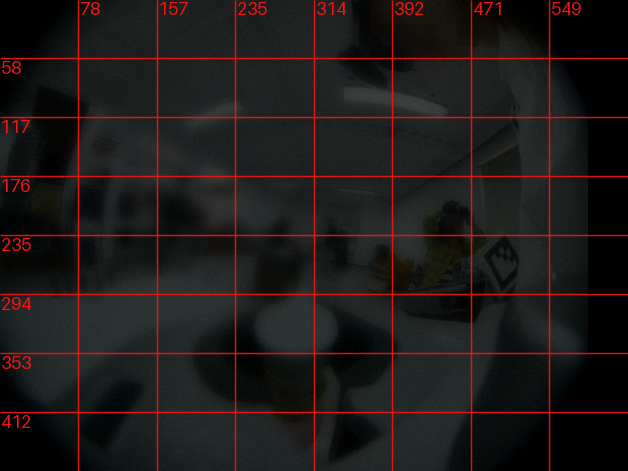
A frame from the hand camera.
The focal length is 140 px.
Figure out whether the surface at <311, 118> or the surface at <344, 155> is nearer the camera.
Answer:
The surface at <311, 118>
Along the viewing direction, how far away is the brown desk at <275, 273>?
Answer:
1.72 meters
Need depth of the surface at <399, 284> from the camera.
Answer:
2.79 meters
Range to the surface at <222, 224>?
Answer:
6.10 meters
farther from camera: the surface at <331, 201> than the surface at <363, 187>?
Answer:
Yes
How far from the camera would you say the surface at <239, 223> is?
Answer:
6.43 meters
